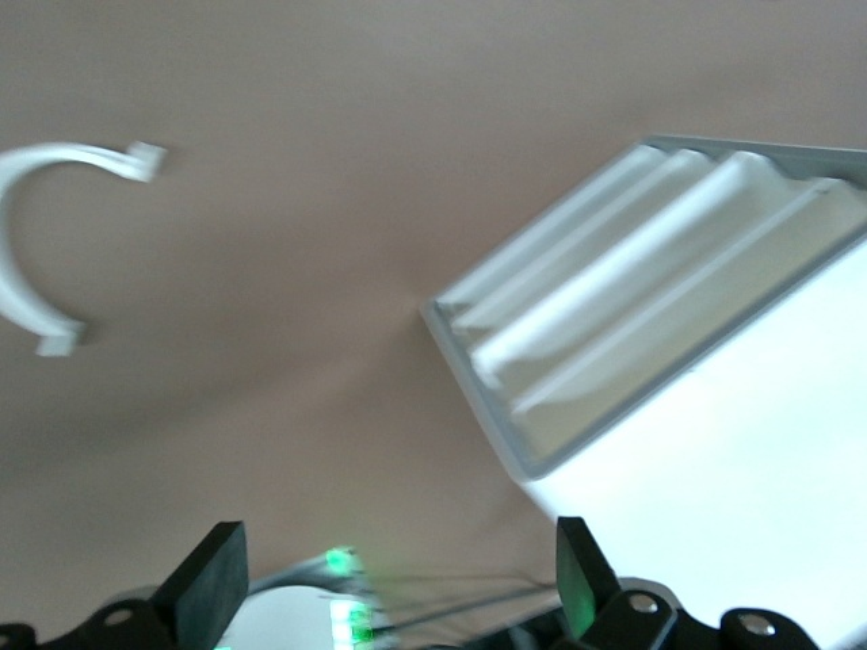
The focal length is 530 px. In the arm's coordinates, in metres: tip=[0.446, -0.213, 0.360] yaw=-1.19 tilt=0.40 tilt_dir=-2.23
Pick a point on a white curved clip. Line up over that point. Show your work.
White curved clip: pixel (22, 305)
Spot straight below the gripper: (343, 240)
Offset right in the image ≈ -0.266 m
Offset up in the image ≈ -0.029 m
Image right, in the arm's axes = (cos(yaw), sin(yaw)) = (cos(-1.19), sin(-1.19)) = (0.372, -0.928)
Image up, in the arm's axes = (-sin(yaw), cos(yaw)) = (0.928, 0.372)
Move = offset right × image right + offset up × image up = -0.266 × (0.372, -0.928) + (-0.029) × (0.928, 0.372) = (-0.126, 0.236) m
New position = tip + move = (0.446, -0.213) + (-0.126, 0.236) = (0.320, 0.023) m
Distance to move = √((-0.126)² + 0.236²) = 0.268 m
Lined up before the move (within 0.02 m)? 0.268 ≥ 0.02, so no
